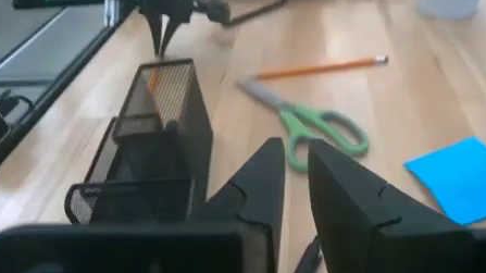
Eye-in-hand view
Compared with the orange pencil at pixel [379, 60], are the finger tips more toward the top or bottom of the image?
Bottom.
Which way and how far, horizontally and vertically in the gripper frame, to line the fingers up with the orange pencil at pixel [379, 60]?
Right by 14.6 centimeters, down by 5.6 centimeters.
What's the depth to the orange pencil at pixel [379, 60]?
~47.8 centimeters.
